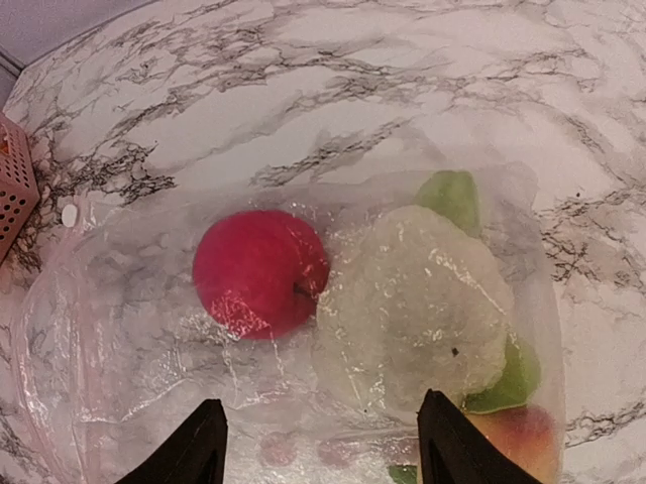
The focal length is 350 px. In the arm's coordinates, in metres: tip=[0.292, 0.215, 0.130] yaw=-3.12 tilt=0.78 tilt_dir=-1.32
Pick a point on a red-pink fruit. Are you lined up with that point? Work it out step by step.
Red-pink fruit: at (260, 269)
Where the gripper would land if it went straight down: (352, 384)
Offset right in the picture ~ -0.043 m
Offset up in the picture ~ 0.057 m
Picture right, in the arm's axes = (cos(yaw), sin(yaw)) = (cos(-3.12), sin(-3.12)) = (-1.000, -0.022)
Picture up, in the arm's axes = (-sin(yaw), cos(yaw)) = (0.022, -1.000)
Move = offset right * picture right + offset up * picture up = -0.043 * (-1.000, -0.022) + 0.057 * (0.022, -1.000) = (0.044, -0.056) m
Target = tip + move = (0.292, 0.215) + (0.044, -0.056) = (0.336, 0.159) m
Distance to move = sqrt(0.044**2 + (-0.056)**2) = 0.071 m
Lined up (within 0.02 m)? 0.071 >= 0.02, so no
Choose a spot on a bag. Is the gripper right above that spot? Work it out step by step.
Bag: at (119, 348)
Where the gripper would land if it went straight down: (352, 384)
Offset right in the picture ~ -0.202 m
Offset up in the picture ~ 0.007 m
Picture right, in the arm's axes = (cos(yaw), sin(yaw)) = (cos(-3.12), sin(-3.12)) = (-1.000, -0.022)
Picture up, in the arm's axes = (-sin(yaw), cos(yaw)) = (0.022, -1.000)
Move = offset right * picture right + offset up * picture up = -0.202 * (-1.000, -0.022) + 0.007 * (0.022, -1.000) = (0.202, -0.003) m
Target = tip + move = (0.292, 0.215) + (0.202, -0.003) = (0.494, 0.212) m
Distance to move = sqrt(0.202**2 + (-0.003)**2) = 0.202 m
Lined up (within 0.02 m)? 0.202 >= 0.02, so no
